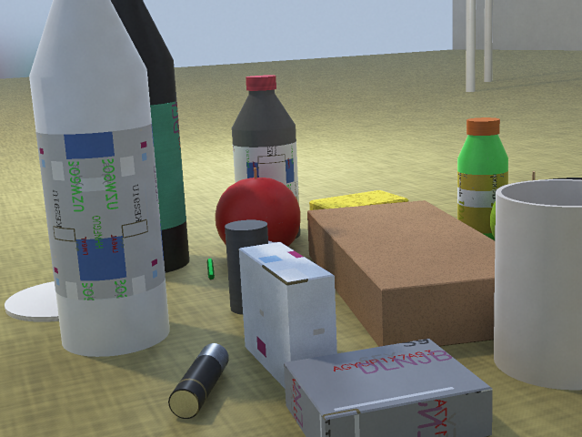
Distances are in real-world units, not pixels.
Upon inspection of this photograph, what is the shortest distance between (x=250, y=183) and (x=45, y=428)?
0.337 metres

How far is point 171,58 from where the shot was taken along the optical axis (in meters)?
0.695

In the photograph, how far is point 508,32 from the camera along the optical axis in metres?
5.301

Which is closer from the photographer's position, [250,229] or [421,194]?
[250,229]

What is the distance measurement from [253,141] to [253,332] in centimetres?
29.7

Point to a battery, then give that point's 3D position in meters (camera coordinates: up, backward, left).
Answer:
[198, 381], at (-0.092, -0.447, 0.052)

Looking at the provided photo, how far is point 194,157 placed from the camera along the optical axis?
1371mm

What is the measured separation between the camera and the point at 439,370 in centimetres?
42.1

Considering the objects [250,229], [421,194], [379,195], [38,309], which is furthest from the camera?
[421,194]

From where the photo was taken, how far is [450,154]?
127.1 centimetres

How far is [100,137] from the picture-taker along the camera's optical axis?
499 millimetres

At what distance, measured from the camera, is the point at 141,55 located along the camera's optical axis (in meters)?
0.667

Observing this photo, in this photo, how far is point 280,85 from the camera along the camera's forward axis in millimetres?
3029

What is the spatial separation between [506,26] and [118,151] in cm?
520.2

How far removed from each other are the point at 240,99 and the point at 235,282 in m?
1.927

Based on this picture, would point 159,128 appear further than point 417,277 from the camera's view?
Yes

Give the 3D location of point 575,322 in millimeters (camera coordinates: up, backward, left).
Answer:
(-58, -443, -159)

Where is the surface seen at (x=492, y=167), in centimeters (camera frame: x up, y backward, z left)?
(4.7, -72.0, -18.3)

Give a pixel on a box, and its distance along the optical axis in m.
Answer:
(408,271), 0.538 m
